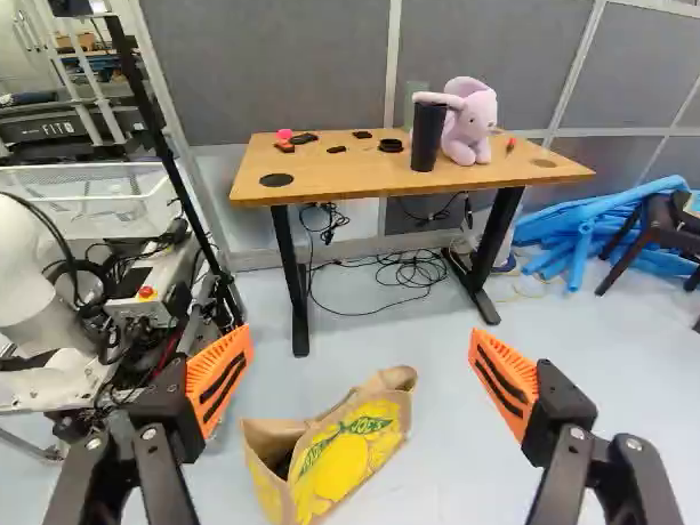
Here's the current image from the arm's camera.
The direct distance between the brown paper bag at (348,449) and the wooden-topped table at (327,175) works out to 755 mm.
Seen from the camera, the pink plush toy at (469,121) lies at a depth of 789 mm.
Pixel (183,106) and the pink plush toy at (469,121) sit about 1030 mm from each other.
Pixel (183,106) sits 1077 mm from the camera.
